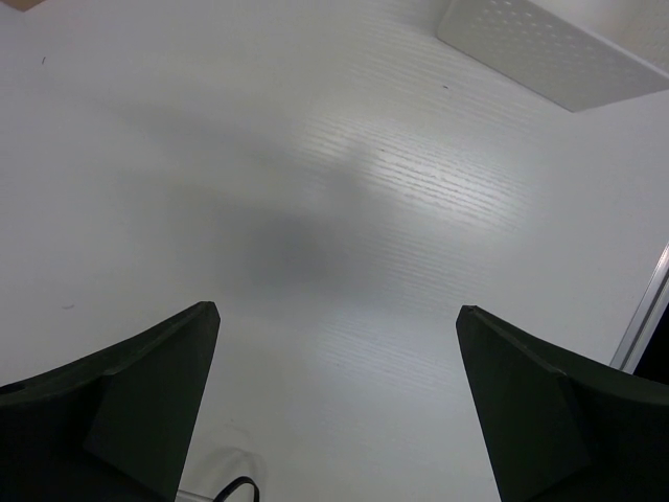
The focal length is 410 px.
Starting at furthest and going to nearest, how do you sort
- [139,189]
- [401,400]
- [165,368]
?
1. [401,400]
2. [139,189]
3. [165,368]

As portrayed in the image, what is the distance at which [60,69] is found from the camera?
0.298m

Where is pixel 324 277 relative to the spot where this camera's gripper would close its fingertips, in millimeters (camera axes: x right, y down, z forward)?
(-11, -4, 178)

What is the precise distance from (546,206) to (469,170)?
0.215 ft

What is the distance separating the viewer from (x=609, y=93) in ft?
0.797

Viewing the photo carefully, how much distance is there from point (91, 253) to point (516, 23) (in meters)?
0.337

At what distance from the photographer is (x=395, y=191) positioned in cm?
31.2

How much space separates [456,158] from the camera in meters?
0.306

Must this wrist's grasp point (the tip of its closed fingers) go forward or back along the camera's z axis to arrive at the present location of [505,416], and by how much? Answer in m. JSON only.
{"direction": "back", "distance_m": 0.043}

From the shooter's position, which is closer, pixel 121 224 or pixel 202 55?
pixel 202 55

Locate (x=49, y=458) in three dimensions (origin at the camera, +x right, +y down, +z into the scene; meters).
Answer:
(-0.046, 0.032, 0.064)

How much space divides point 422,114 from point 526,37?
3.41 inches

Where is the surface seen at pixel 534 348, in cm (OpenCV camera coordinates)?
(4.6, 2.2, 9.8)

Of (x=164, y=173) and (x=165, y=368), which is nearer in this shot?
(x=165, y=368)

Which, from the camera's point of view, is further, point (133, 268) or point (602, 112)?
point (133, 268)

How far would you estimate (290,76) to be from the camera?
0.296 meters

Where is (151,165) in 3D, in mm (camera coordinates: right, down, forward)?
(-145, -69, 311)

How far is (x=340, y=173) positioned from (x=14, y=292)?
285mm

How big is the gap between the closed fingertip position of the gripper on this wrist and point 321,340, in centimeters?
19.5

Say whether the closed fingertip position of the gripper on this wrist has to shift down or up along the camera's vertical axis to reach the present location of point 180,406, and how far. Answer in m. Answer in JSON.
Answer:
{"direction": "down", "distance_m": 0.021}

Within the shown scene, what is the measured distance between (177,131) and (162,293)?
128 millimetres

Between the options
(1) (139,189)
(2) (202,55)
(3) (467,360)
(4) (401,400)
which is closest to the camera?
(3) (467,360)

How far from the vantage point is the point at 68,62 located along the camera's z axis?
29.7 centimetres

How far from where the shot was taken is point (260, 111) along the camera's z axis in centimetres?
30.1

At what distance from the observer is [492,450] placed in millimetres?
115

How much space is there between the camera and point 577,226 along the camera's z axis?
315 mm
